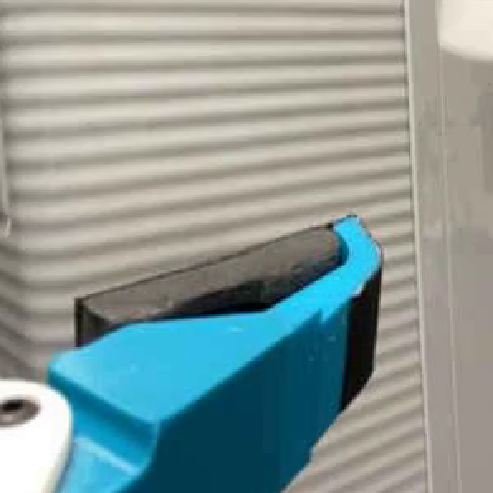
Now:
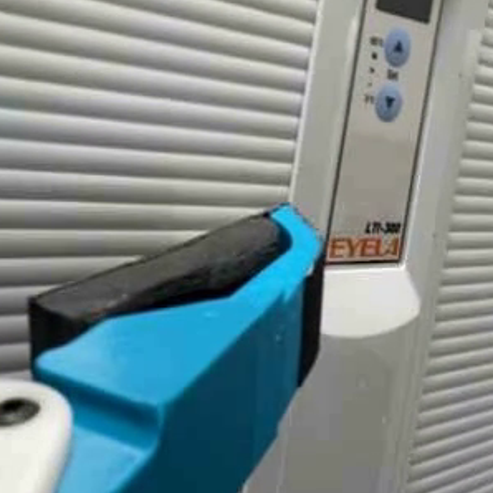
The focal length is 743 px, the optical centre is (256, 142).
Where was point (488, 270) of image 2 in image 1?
out of view
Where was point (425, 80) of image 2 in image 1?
out of view
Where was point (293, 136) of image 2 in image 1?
out of view
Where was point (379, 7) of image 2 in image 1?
out of view
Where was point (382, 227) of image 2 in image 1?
out of view
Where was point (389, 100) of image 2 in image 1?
out of view
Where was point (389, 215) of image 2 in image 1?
out of view
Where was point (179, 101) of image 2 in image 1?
out of view
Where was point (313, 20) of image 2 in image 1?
out of view
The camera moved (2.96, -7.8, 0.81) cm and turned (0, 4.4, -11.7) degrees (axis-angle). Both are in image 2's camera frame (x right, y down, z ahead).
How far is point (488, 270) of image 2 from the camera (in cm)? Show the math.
Match in image 1: out of view, so can't triangulate
Estimated depth ≈ 29.9 cm
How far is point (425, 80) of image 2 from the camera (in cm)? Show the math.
Match in image 1: out of view, so can't triangulate
Estimated depth ≈ 25.6 cm
